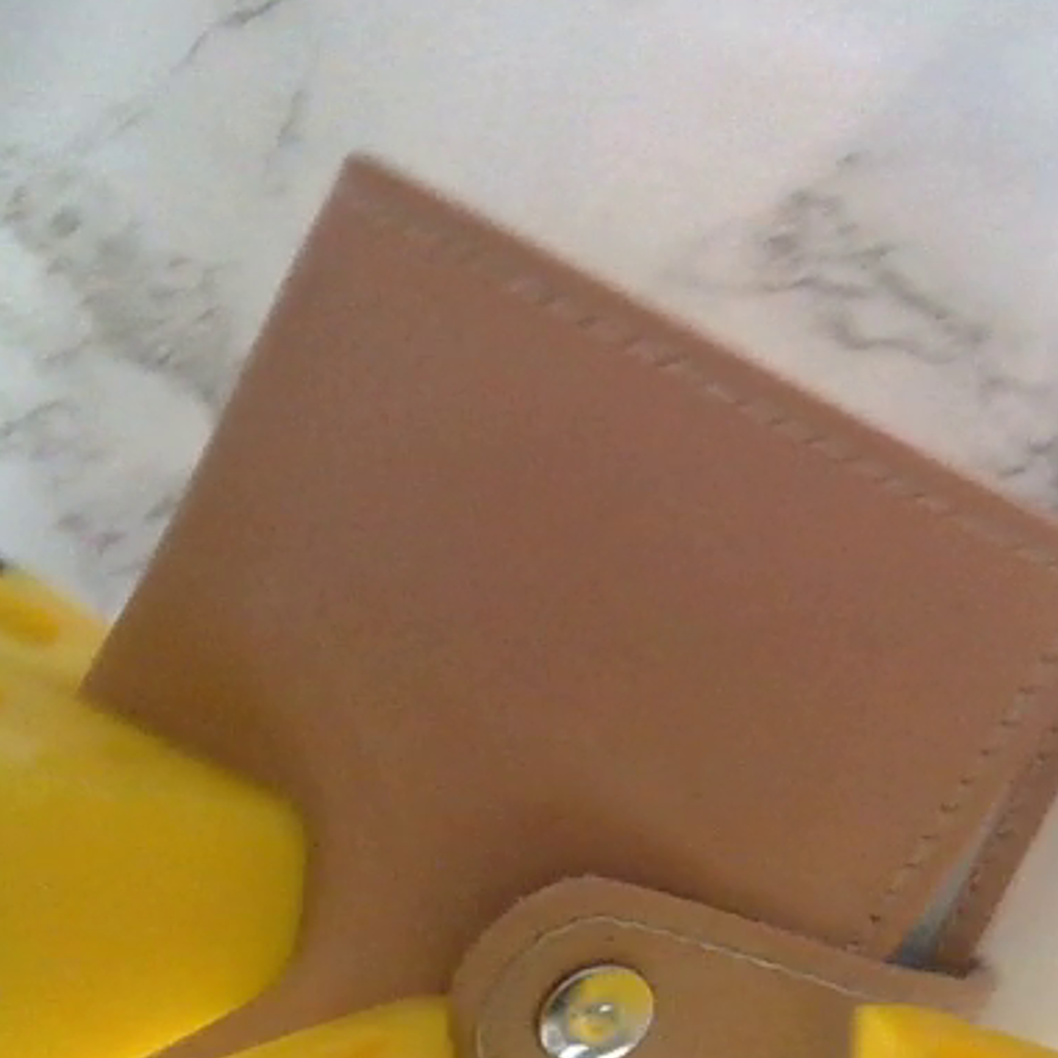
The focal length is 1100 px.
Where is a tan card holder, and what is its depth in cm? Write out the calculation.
Pixel: (623, 659)
Edge pixels: (144, 580), (958, 1007)
Span in the image = √((958 - 144)² + (1007 - 580)²) = 919 px
Physical span ≈ 7.5 cm
Distance from the camera = focal length × physical span / span in the image = 1100 × 7.5 / 919 = 9.0 cm
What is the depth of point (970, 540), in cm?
8.2
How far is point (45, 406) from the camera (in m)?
0.160
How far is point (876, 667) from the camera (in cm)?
8.4
